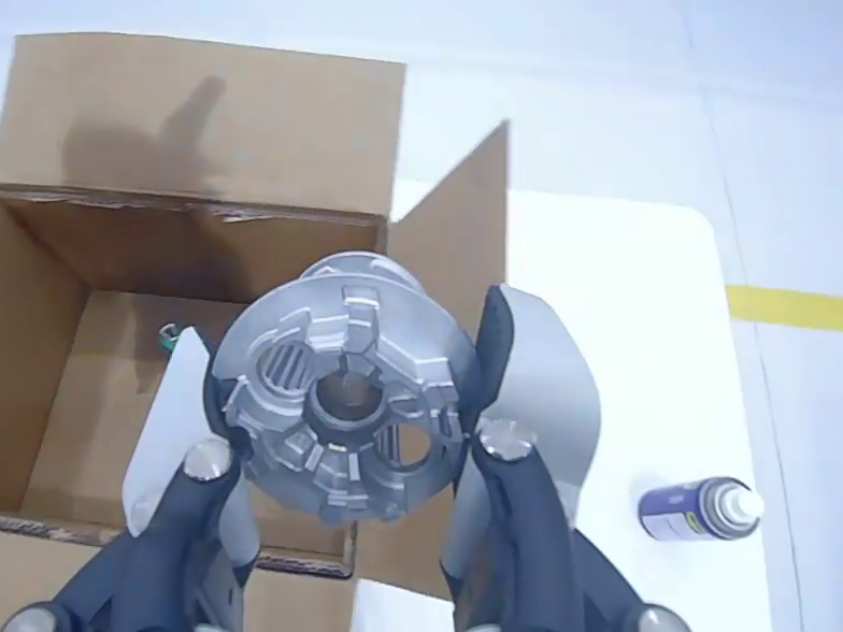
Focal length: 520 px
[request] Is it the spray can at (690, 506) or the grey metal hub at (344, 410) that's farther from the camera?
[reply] spray can
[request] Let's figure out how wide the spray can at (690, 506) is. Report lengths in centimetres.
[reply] 4.4
